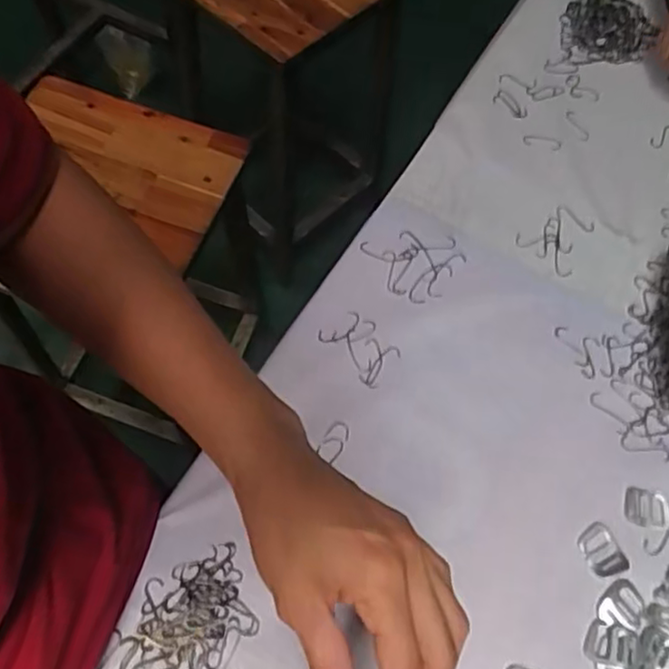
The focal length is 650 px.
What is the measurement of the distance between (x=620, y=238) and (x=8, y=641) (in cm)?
55.0

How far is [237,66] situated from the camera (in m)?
1.222

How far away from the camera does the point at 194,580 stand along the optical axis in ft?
1.478

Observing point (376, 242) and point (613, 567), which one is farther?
point (376, 242)

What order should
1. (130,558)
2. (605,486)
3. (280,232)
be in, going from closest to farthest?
(130,558), (605,486), (280,232)

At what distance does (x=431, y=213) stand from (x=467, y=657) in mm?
356

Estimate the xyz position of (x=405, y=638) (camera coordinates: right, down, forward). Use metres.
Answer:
(0.028, 0.120, 0.274)

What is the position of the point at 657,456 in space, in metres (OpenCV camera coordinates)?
(0.246, 0.091, 0.513)

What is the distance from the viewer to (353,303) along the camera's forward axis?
54.0 cm

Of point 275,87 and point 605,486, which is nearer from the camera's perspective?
point 605,486

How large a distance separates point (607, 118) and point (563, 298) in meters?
0.235

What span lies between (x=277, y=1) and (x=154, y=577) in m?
0.827

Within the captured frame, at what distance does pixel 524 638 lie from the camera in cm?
45.6

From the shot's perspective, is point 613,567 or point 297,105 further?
point 297,105

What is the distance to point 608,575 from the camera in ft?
1.554

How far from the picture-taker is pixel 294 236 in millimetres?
1365

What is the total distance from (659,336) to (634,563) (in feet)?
0.602

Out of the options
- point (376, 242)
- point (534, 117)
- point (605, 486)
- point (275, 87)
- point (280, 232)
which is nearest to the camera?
point (605, 486)

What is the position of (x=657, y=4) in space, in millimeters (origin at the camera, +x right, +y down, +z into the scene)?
(393, -403, 762)

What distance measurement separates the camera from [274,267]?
55.86 inches

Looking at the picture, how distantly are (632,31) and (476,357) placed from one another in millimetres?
483

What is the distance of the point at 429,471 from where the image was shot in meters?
0.495

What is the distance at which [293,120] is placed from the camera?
1.435 metres
